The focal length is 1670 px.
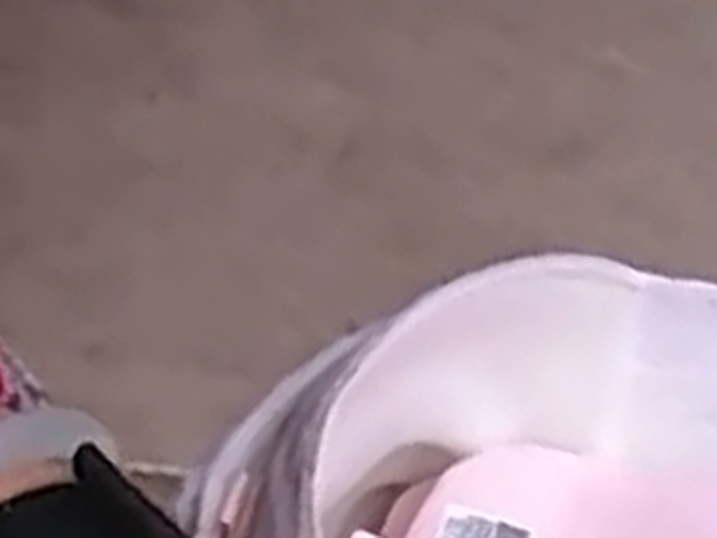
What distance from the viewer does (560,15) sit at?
1304 millimetres

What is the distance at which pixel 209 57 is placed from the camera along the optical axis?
1268 millimetres

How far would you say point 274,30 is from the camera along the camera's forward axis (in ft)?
4.259

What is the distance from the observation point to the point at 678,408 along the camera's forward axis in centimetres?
46.2

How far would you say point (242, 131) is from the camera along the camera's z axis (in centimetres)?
119.9

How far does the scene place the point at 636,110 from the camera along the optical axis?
1.198 m

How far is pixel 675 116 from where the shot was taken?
1186 mm

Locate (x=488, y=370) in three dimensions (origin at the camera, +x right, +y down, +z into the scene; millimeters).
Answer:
(36, 28, 455)

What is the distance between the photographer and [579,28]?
128.6cm

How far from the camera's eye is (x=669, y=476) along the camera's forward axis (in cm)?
45.5

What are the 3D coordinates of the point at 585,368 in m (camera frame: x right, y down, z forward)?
(0.063, 0.028, 0.463)
